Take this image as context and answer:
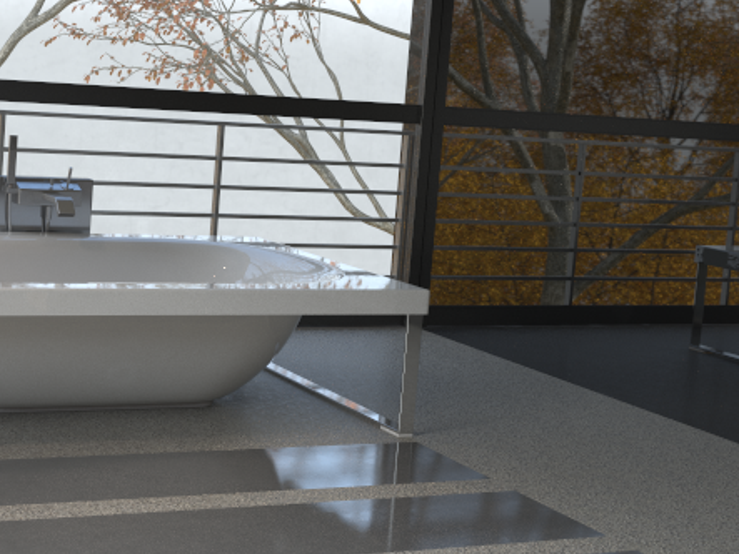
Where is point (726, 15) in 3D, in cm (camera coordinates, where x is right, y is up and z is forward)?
(129, 95, 554)

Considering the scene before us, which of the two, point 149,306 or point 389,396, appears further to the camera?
point 389,396

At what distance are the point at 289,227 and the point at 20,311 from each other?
175 inches

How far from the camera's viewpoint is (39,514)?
3.87m

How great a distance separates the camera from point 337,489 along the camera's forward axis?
4396mm

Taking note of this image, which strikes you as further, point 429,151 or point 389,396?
point 429,151

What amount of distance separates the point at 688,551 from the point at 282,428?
4.81 feet

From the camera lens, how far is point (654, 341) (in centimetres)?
588

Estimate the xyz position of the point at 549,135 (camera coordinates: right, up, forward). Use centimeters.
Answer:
(76, 60, 643)

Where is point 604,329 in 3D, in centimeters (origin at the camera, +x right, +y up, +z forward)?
(93, -21, 613)

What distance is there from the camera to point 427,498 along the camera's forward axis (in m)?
4.41

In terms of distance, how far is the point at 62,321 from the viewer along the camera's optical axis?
4655 millimetres

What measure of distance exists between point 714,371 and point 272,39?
3.86 m

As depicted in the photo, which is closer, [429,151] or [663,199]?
[663,199]

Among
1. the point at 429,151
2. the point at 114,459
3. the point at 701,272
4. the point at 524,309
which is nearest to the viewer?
the point at 114,459

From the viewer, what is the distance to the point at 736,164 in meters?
5.51

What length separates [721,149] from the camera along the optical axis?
18.3 feet

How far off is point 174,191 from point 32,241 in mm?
2708

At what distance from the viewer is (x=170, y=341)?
192 inches

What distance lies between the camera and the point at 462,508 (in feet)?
14.3

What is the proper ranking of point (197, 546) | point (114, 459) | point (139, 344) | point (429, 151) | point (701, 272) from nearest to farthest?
point (197, 546) < point (114, 459) < point (139, 344) < point (701, 272) < point (429, 151)

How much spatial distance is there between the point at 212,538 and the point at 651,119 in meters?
2.84

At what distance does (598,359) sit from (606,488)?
1487 mm
